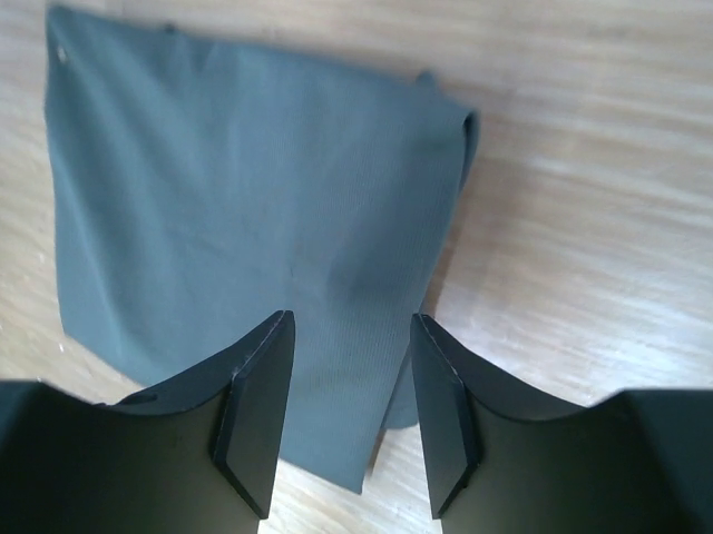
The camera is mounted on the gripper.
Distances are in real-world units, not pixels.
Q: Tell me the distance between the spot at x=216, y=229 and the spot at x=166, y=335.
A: Roughly 3.4 inches.
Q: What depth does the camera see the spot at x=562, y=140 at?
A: It's roughly 6.9 inches from the lens.
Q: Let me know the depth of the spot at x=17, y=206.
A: The depth is 13.1 inches.
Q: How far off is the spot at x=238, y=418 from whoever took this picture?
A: That's 3.2 inches.
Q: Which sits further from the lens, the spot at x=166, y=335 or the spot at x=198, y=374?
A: I'd go with the spot at x=166, y=335.
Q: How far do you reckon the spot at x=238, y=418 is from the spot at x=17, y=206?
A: 14.0 inches or so.
